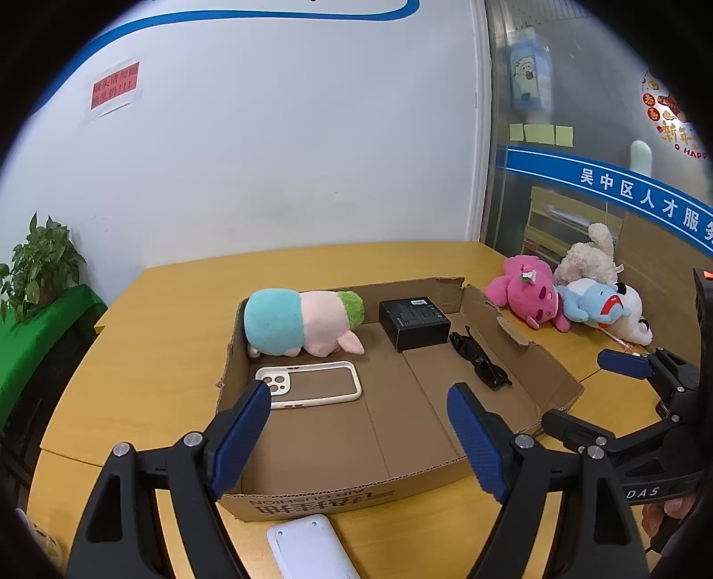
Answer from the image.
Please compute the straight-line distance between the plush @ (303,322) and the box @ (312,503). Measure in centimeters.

25.1 centimeters

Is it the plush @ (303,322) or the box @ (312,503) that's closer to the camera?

The box is closer to the camera.

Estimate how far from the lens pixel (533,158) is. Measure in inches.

Close to 30.0 inches.

